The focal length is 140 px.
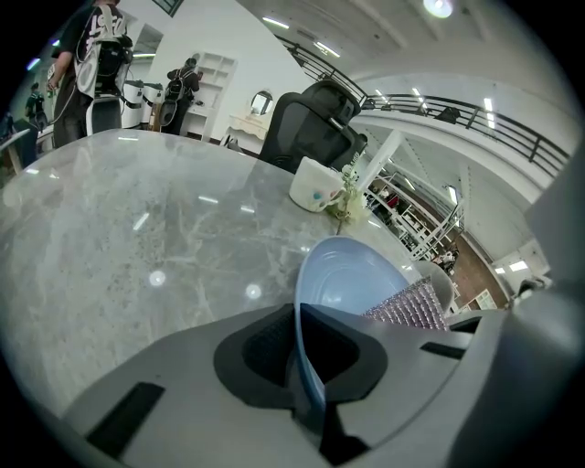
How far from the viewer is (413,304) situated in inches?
3.27

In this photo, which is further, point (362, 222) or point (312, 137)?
point (312, 137)

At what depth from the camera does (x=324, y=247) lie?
0.523 ft

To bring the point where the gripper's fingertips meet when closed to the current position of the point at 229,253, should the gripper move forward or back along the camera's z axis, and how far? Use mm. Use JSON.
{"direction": "forward", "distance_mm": 20}

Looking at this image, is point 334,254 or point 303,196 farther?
point 303,196

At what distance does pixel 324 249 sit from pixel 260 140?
3472 millimetres

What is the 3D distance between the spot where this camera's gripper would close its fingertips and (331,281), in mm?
54

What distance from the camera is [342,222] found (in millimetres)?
334

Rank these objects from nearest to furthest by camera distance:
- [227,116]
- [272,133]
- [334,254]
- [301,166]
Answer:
1. [334,254]
2. [301,166]
3. [272,133]
4. [227,116]

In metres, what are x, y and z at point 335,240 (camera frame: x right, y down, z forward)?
(0.052, 0.005, 0.173)

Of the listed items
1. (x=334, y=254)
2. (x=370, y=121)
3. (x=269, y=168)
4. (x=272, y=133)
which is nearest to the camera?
(x=334, y=254)

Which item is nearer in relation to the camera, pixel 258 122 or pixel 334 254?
pixel 334 254

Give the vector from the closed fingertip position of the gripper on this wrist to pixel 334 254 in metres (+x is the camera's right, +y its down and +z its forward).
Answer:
(0.041, -0.031, 0.063)

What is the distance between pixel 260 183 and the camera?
282 mm

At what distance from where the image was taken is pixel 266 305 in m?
0.11

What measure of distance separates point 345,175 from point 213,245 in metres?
0.38

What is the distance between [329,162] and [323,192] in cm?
68.0

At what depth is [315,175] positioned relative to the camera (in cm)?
24.0

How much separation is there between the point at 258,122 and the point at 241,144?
0.61m

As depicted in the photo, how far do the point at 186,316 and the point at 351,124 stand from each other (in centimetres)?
556.3

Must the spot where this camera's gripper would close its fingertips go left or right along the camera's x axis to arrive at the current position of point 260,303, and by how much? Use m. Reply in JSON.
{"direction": "left", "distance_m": 0.038}

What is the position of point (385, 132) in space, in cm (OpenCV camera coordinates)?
(239.0, -280.6, 276.6)

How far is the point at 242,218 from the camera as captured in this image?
0.578 feet

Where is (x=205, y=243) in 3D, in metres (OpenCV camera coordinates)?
(-0.090, 0.007, 0.123)

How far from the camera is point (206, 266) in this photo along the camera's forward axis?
0.356 feet

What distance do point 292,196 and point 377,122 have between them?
14.188 ft

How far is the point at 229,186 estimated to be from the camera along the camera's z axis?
0.719ft
